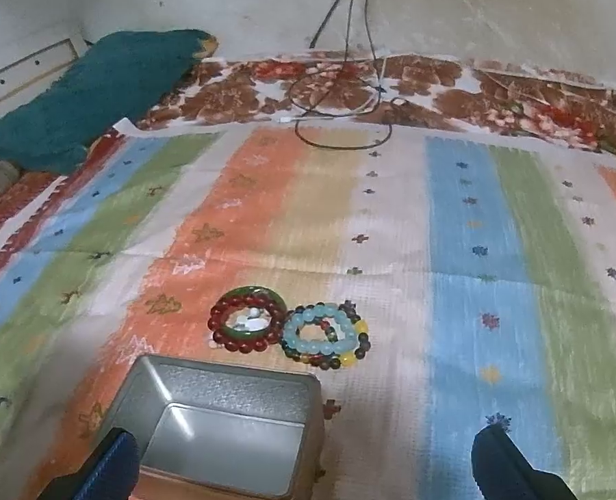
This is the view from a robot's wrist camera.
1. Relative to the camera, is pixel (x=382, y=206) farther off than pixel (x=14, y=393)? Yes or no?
Yes.
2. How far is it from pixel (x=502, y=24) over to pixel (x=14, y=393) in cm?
117.7 cm.
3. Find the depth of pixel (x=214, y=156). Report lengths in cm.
70.6 cm.
